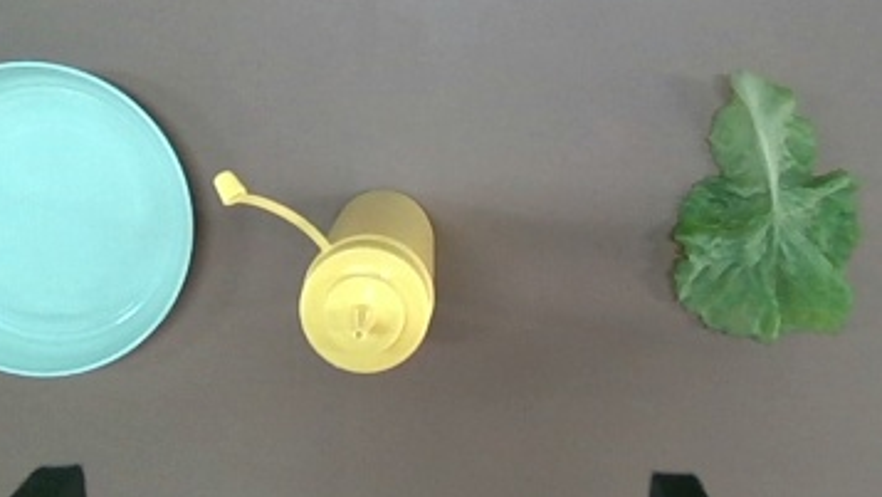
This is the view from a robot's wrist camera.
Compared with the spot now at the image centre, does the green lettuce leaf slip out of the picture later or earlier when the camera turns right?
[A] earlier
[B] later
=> [B] later
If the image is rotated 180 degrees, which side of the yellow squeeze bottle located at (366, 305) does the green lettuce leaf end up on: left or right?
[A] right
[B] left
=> [B] left
